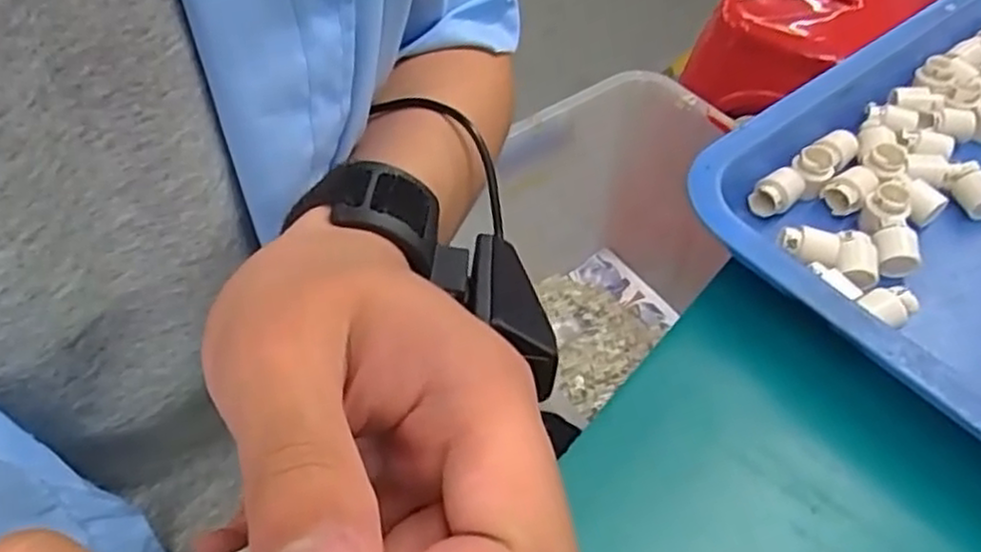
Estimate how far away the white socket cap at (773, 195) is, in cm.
41.3
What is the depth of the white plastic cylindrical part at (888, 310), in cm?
35.6
